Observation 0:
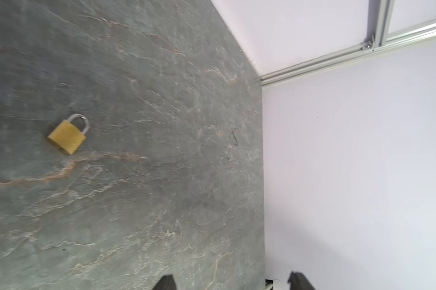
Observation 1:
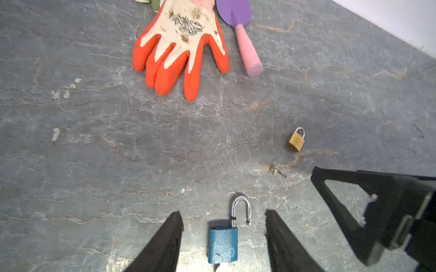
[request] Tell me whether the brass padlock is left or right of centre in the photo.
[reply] right
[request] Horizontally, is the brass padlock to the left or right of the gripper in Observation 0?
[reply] left
